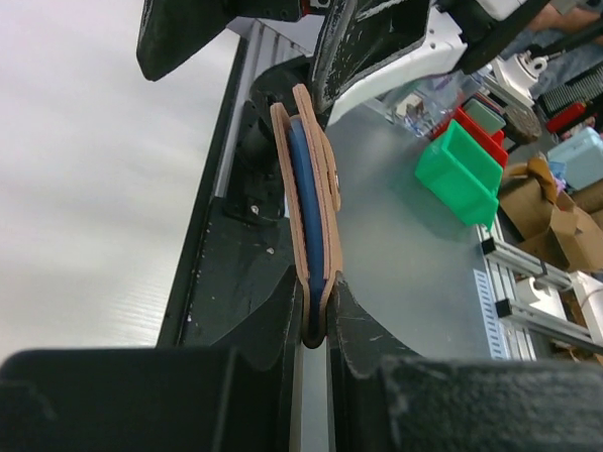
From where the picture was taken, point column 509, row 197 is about 2.783 meters away.
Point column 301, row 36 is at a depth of 0.714 meters.
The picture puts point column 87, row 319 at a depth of 0.335 meters.
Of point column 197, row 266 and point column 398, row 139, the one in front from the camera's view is point column 197, row 266.
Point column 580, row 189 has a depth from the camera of 3.778 meters.
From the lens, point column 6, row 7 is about 0.434 meters away.
